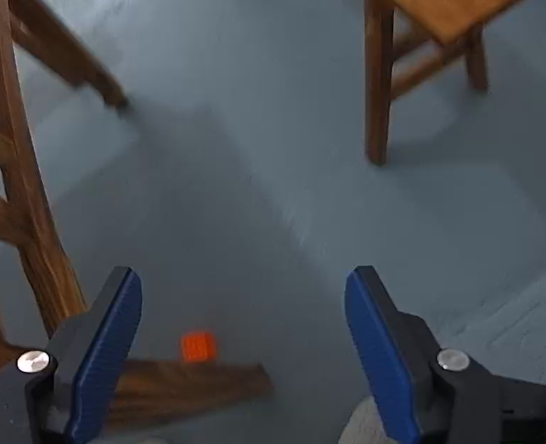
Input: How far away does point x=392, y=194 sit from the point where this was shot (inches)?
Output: ~29.4 inches.
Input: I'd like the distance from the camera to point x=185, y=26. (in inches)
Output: ~41.1 inches.
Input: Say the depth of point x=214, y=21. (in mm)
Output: ~1023 millimetres.
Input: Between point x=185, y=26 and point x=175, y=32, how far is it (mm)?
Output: ~31 millimetres.
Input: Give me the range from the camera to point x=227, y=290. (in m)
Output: ~0.804 metres.
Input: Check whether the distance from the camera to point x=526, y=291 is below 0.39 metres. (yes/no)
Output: No.
